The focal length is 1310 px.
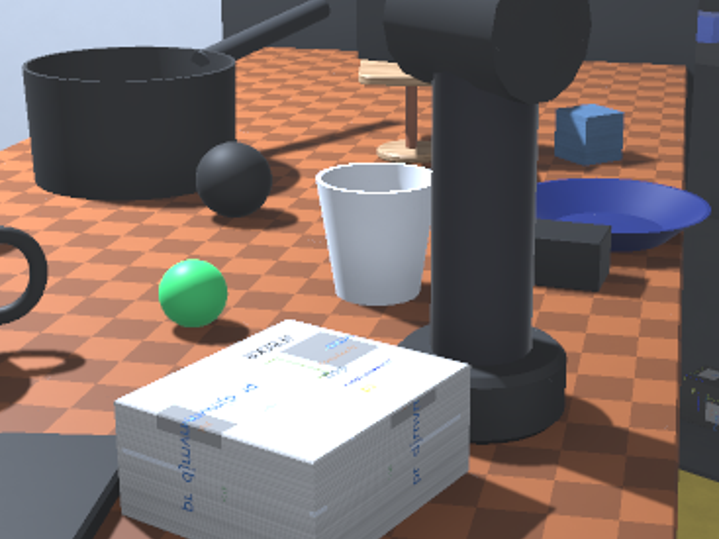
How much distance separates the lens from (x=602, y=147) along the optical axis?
3.780ft

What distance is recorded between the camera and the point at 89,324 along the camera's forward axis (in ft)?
2.60

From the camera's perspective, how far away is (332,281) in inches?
33.89

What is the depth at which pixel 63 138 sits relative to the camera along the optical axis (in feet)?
3.42

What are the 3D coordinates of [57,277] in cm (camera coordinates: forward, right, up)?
(87.5, -19.5, -0.5)

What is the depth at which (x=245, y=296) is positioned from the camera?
834mm

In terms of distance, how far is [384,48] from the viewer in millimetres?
1135

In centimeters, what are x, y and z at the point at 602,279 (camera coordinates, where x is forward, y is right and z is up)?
(84.3, 15.8, -0.7)

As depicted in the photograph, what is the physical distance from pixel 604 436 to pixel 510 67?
0.626 ft

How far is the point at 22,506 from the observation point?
561mm

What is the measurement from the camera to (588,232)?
0.84 meters

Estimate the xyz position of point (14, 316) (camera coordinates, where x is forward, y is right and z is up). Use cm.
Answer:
(75.1, -19.0, -2.6)

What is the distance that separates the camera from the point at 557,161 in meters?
1.16
